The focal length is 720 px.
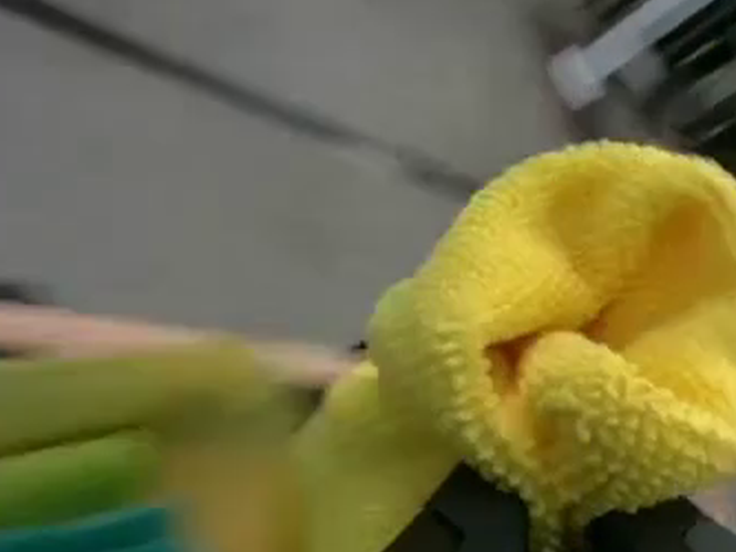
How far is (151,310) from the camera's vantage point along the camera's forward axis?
1307 mm

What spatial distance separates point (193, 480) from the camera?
0.256 meters

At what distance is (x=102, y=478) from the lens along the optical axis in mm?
227

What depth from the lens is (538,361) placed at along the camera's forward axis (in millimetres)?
80

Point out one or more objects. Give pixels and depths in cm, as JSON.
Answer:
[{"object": "yellow towel", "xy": [582, 376], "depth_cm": 7.5}]

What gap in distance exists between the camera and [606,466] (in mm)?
73

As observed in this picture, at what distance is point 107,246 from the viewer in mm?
1314

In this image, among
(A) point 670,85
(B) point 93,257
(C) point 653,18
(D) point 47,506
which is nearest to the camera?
(D) point 47,506

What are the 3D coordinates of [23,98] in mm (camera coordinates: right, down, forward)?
(-584, -302, 1349)

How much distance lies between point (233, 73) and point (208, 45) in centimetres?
7.9

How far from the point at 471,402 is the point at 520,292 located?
0.049ft

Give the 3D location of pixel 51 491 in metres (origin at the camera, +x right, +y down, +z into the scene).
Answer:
(-0.089, 0.062, 0.215)

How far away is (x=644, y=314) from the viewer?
90 millimetres

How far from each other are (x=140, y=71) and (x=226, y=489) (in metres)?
1.441

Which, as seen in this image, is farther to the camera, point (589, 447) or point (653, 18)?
point (653, 18)

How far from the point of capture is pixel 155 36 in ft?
5.369

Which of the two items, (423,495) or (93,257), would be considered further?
(93,257)

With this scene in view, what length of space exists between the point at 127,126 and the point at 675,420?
4.938ft
